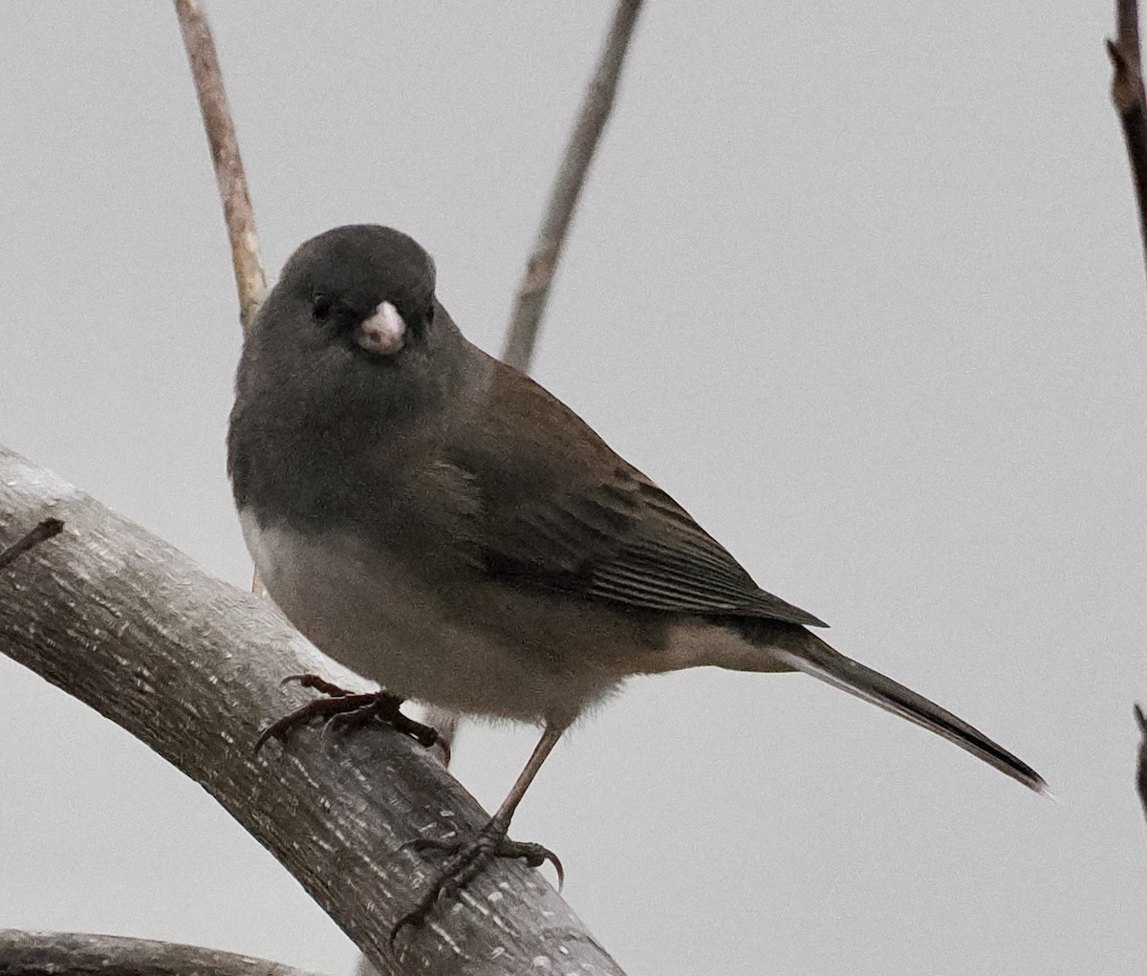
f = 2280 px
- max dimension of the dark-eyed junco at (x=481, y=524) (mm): 135
